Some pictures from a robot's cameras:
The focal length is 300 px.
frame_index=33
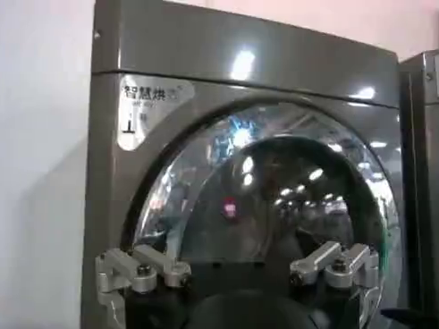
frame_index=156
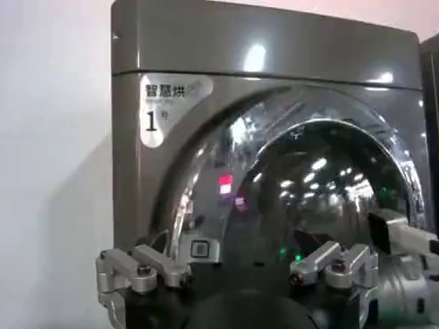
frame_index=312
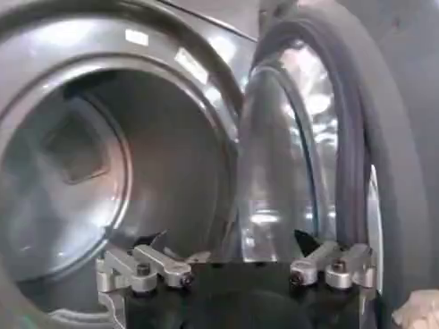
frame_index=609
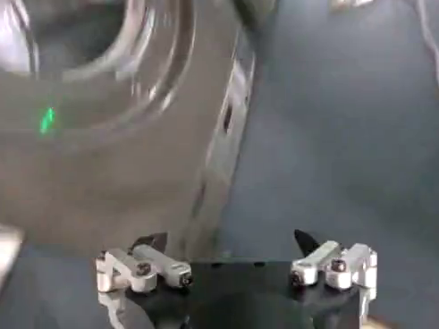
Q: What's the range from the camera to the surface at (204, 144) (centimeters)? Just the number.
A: 59.1
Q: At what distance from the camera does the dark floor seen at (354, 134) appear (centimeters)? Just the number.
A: 59.6
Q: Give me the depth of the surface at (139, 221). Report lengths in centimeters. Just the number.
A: 47.7
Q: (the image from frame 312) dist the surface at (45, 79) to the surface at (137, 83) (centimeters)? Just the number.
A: 13.3
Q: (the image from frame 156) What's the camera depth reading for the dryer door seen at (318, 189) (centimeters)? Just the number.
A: 55.6
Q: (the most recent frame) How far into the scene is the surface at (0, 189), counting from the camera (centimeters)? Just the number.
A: 32.7
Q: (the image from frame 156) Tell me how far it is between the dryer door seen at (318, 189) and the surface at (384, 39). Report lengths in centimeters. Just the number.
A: 34.8
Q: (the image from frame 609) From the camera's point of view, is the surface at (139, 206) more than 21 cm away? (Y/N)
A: Y
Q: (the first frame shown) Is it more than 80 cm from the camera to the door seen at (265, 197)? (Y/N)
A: N
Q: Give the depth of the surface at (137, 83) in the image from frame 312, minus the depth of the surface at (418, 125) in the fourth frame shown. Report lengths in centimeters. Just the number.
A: -8.5
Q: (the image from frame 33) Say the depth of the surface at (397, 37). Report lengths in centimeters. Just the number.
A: 181.5
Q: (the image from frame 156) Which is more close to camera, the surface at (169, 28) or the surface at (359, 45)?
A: surface at (169, 28)
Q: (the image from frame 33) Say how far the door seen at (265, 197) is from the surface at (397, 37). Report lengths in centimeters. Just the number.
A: 181.2
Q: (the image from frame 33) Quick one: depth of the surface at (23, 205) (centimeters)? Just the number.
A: 101.9
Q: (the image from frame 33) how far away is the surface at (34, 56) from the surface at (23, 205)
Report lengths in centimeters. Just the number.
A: 52.9
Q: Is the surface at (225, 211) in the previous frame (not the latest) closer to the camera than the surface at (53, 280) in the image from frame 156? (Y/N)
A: Y
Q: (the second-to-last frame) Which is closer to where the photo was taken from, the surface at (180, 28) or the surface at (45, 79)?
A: surface at (45, 79)
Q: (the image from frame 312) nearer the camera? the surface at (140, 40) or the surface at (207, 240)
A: surface at (140, 40)
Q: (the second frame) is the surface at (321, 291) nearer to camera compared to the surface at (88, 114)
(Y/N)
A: Y
